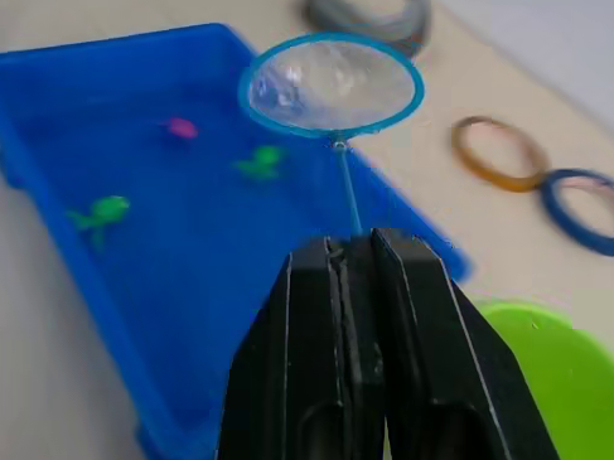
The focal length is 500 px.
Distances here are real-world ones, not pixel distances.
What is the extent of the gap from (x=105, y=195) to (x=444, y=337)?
1.052 ft

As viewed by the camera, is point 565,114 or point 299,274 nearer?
point 299,274

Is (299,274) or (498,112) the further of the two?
(498,112)

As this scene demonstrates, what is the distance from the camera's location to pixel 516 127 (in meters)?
0.551

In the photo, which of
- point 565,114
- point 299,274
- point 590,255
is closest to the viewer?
point 299,274

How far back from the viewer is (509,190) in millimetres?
470

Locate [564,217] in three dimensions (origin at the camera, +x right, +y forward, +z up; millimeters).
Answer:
(236, 441, 11)

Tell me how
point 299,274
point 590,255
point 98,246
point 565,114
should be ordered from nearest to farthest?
1. point 299,274
2. point 98,246
3. point 590,255
4. point 565,114

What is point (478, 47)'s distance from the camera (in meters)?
0.683

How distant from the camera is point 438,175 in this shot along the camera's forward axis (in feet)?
1.523

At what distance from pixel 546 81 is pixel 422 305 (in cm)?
69.7

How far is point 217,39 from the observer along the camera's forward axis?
40.7cm

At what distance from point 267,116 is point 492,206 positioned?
305mm

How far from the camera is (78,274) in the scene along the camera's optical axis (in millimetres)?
255

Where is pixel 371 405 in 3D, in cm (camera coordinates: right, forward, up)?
(0.8, 6.2, -2.2)

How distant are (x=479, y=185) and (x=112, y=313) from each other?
353 mm

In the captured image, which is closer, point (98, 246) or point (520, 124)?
point (98, 246)

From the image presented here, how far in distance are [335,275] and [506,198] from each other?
1.418 ft

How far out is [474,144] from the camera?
508 mm

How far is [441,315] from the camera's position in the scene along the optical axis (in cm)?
6.6

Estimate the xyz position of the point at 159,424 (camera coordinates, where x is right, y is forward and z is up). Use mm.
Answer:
(-63, 213, -83)

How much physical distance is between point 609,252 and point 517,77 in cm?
31.0

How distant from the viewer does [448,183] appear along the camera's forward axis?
0.460m
